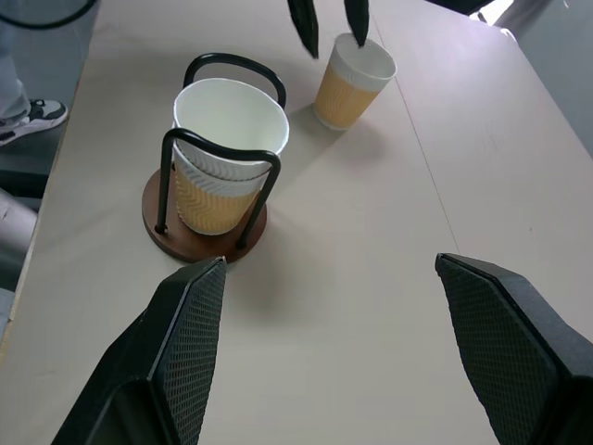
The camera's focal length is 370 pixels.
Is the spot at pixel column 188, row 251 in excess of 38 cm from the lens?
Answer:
No.
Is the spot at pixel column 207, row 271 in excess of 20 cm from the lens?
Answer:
No.
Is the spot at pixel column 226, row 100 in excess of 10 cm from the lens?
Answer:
Yes.
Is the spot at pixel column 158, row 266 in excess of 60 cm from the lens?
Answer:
No.
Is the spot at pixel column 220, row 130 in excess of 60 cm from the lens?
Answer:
No.
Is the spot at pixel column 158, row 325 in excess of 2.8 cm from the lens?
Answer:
Yes.
